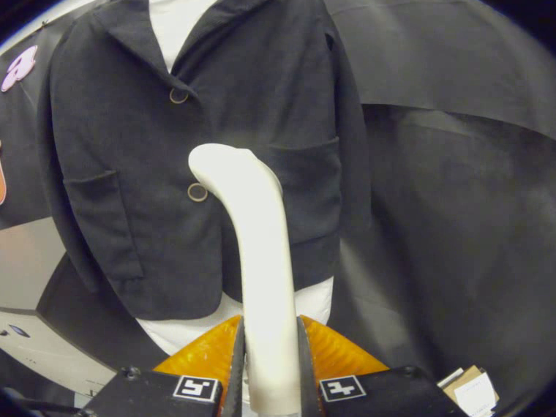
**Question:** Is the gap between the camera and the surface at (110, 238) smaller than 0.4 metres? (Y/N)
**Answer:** Y.

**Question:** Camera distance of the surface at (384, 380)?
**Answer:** 5.6 centimetres, roughly.

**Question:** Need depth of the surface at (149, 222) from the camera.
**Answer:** Estimated at 23.9 centimetres.

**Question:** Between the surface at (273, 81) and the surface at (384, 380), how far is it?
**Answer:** My estimate is 31.2 centimetres.

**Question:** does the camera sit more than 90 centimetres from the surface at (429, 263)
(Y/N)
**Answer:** N.

